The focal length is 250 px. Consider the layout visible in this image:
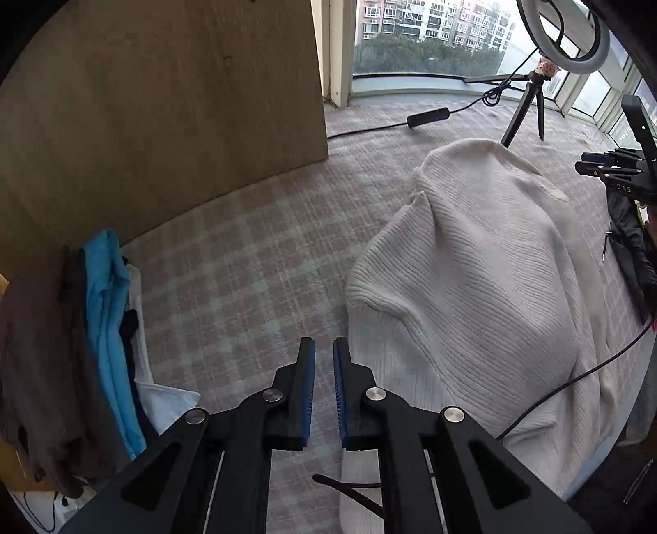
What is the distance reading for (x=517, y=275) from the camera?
0.205 metres

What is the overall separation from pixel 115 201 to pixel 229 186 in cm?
14.9

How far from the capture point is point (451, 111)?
1.097 ft

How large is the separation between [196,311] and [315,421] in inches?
5.88

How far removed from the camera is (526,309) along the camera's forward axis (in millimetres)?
177

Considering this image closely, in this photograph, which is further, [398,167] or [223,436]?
[398,167]

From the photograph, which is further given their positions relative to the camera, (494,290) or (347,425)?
(494,290)

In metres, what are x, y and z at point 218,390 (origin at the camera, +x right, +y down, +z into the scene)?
(-0.096, 0.101, 0.196)

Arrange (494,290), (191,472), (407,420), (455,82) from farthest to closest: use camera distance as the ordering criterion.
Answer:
(455,82)
(494,290)
(407,420)
(191,472)

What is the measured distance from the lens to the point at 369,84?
347 millimetres

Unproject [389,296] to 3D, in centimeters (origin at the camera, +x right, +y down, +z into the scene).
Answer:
(4.9, 1.5, 19.2)

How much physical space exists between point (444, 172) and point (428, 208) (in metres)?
0.068

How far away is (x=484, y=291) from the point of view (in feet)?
0.612

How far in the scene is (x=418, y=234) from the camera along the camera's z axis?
20.9 cm

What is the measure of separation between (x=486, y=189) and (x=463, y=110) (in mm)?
230

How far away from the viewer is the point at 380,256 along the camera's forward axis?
0.657 feet

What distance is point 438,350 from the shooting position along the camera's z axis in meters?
0.187
